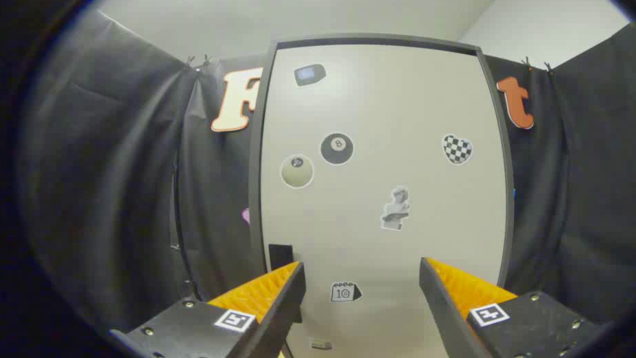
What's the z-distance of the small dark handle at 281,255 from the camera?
282 millimetres

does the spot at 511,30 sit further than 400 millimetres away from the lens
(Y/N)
Y

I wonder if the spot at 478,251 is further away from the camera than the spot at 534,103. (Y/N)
N

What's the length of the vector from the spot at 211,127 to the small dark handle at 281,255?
775 millimetres

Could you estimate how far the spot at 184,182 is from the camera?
817 millimetres

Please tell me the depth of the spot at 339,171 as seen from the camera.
290 millimetres

